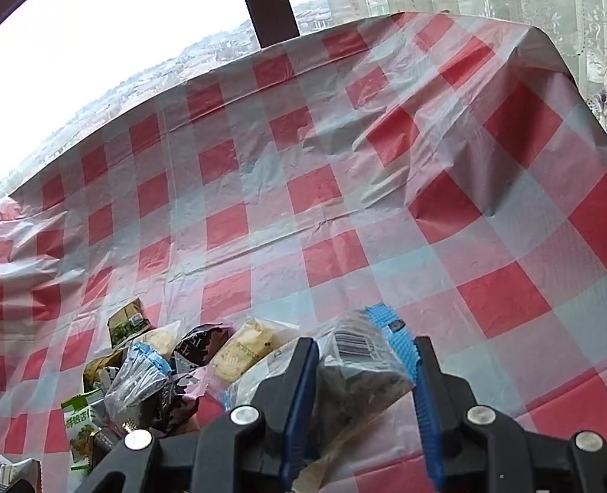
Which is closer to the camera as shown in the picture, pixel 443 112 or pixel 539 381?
pixel 539 381

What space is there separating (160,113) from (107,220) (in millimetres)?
185

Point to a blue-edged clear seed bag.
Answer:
(359, 371)

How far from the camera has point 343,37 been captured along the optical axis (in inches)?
19.04

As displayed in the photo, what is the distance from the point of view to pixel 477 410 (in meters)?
0.074

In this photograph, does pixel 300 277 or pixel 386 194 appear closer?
pixel 300 277

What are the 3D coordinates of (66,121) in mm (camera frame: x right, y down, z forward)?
(-641, -322, 772)

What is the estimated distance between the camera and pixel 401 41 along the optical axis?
1.381 ft

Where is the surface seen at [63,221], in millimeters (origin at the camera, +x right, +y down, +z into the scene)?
(-423, -44, 533)

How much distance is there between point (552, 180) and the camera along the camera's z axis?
235 mm

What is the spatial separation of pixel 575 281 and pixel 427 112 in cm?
21.6

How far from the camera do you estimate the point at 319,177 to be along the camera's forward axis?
0.420 meters

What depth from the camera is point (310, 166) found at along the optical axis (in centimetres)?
43.3

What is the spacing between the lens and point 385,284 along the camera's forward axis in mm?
291

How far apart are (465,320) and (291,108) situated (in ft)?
1.206

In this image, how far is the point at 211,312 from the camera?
1.114ft

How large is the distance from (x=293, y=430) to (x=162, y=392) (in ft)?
0.675

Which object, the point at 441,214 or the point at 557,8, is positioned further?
the point at 557,8
